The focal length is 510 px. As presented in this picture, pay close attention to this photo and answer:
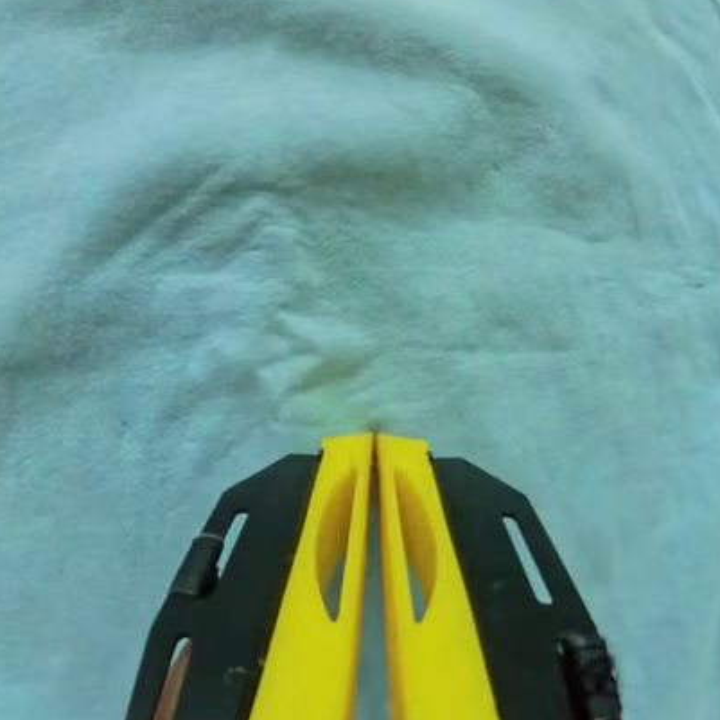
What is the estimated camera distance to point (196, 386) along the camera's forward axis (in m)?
0.157

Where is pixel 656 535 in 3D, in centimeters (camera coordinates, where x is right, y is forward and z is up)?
(12.7, 18.4, -7.0)

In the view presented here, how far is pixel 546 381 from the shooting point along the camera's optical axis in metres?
0.180

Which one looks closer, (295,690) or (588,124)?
(295,690)

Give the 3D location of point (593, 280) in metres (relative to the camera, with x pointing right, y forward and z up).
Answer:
(0.090, 0.187, 0.033)

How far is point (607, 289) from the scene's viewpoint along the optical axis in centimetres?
18.8

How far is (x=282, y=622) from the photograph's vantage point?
7.2 cm

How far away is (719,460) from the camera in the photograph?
7.50 inches

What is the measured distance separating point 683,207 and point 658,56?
0.081m

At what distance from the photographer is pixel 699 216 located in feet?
0.652

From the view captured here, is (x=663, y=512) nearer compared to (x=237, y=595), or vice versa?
(x=237, y=595)

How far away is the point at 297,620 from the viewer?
72mm

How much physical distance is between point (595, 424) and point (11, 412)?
0.692 feet

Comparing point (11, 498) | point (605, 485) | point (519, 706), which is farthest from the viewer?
point (605, 485)

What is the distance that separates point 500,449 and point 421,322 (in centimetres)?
5.3

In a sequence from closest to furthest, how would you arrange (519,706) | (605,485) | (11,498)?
1. (519,706)
2. (11,498)
3. (605,485)

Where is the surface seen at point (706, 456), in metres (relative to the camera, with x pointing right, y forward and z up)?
(0.153, 0.190, -0.037)

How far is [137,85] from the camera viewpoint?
6.20 inches

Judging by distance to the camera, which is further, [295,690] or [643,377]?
[643,377]

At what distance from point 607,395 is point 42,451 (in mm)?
207

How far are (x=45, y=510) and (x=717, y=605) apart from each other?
0.288 m

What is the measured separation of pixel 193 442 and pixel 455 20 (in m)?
0.186

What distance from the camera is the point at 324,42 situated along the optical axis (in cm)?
16.8
